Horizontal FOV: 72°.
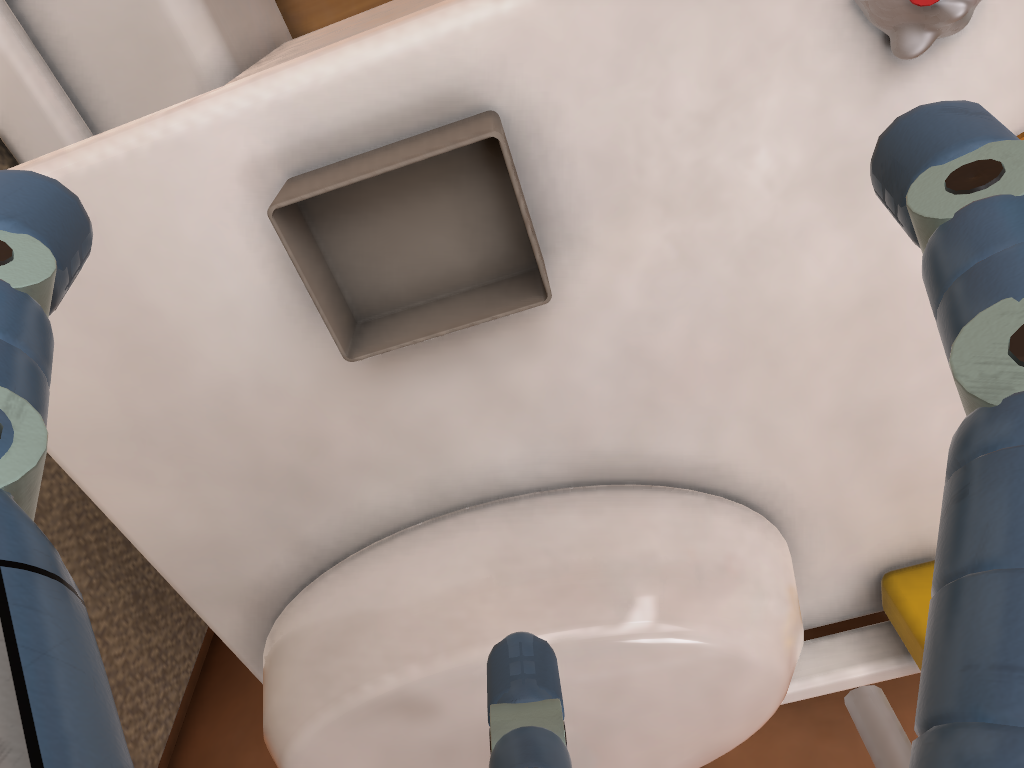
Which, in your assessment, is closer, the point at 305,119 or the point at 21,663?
the point at 21,663

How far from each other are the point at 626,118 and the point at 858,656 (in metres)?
0.563

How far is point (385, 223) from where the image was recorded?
0.451 m

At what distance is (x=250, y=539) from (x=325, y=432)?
0.457 ft

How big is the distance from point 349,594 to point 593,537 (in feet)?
0.688

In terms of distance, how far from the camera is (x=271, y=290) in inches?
18.74

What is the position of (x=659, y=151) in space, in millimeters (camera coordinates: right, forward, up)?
(93, 439, 146)

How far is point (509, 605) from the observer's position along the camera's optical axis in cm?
51.7

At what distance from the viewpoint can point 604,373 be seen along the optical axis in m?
0.530

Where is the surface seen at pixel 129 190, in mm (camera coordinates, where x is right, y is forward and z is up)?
(-237, 433, 120)

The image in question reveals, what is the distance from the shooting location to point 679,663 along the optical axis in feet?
1.684

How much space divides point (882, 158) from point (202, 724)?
46.43 inches

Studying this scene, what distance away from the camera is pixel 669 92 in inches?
16.51

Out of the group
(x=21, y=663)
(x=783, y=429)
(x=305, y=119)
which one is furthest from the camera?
(x=783, y=429)

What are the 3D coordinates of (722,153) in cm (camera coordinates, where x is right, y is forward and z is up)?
(13.3, 44.2, 14.6)

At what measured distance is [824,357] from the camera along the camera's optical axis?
533mm

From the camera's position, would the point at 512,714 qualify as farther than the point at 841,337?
No

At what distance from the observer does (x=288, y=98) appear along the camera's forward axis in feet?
1.342

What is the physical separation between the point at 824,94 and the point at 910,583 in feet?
1.524

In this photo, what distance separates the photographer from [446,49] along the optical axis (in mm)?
399

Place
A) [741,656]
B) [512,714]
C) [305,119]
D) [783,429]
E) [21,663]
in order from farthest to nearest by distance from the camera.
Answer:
[783,429] → [741,656] → [305,119] → [512,714] → [21,663]

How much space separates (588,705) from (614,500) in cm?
15.6

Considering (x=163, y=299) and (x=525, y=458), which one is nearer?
(x=163, y=299)
